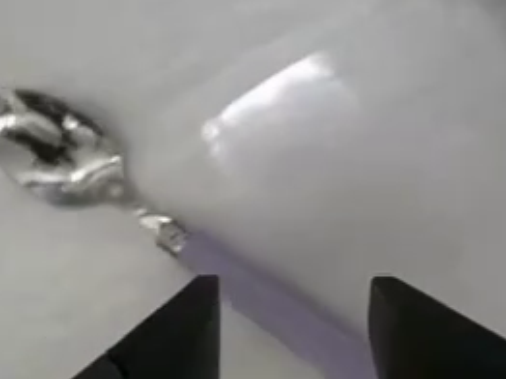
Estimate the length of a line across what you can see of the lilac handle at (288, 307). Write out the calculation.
True size ≈ 1.6 cm
Endpoints: (271, 331), (299, 294)
Size in the image = sqrt((299 - 271)^2 + (331 - 294)^2) = 46 px
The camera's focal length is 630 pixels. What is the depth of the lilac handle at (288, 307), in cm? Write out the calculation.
Distance = focal length * true size / size in the image = 630 * 1.6 / 46 = 21.9 cm
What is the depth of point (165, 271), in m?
0.22
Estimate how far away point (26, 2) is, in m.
0.23
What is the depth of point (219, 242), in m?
0.22
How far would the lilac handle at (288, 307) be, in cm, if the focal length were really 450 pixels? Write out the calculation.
Distance = focal length * true size / size in the image = 450 * 1.6 / 46 = 15.7 cm
